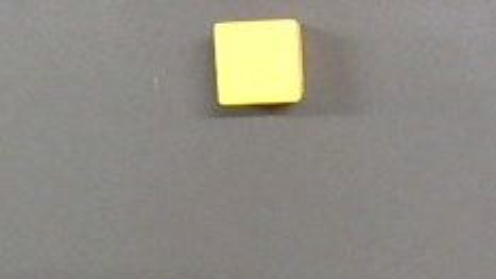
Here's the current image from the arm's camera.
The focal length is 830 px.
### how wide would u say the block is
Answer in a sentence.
Width-wise, the block comes in at 5 centimeters.

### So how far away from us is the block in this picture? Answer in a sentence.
From the viewpoint of this photo, the block is 50 centimeters away.

